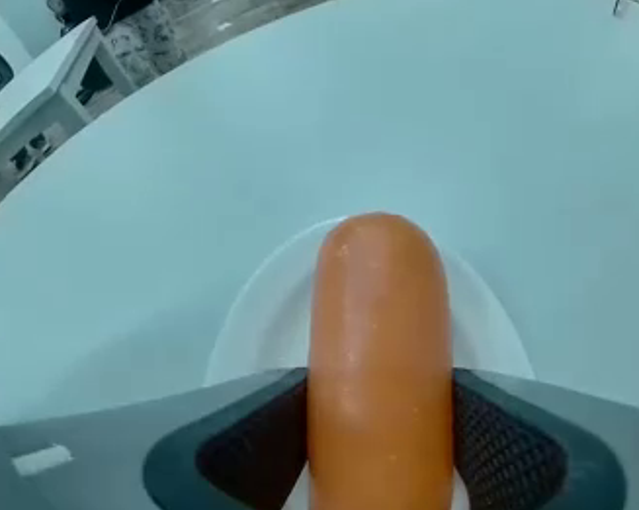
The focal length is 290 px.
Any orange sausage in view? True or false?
true

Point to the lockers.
lockers not found

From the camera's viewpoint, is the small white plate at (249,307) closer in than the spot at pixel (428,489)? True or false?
false

